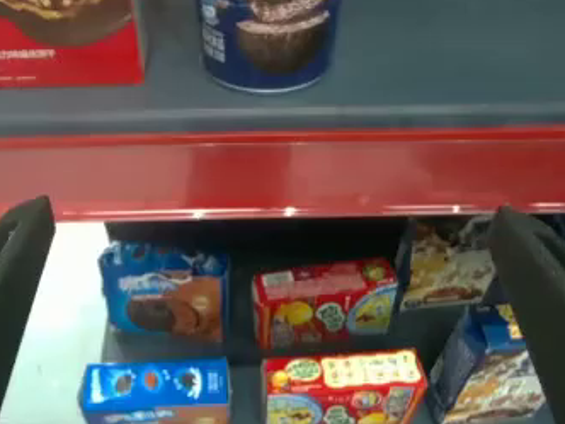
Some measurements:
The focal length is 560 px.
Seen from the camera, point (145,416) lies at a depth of 50 cm.
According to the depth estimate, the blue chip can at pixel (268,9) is 24 cm from the camera.
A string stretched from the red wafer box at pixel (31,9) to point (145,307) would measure 43 cm.
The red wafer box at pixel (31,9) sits 24 cm from the camera.
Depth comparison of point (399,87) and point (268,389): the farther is point (268,389).
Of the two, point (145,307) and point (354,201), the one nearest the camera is point (354,201).
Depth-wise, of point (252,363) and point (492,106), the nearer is point (492,106).
